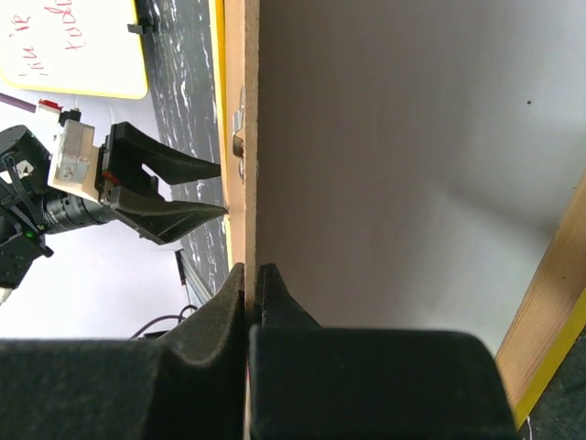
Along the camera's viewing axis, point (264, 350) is 3.3 centimetres out.
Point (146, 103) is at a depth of 81.3 centimetres.
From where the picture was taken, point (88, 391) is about 3.0 centimetres away.
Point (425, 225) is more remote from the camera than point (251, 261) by 9.2 centimetres.
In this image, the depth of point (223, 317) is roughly 8.9 centimetres.
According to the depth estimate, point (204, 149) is 53.2 centimetres from the camera.
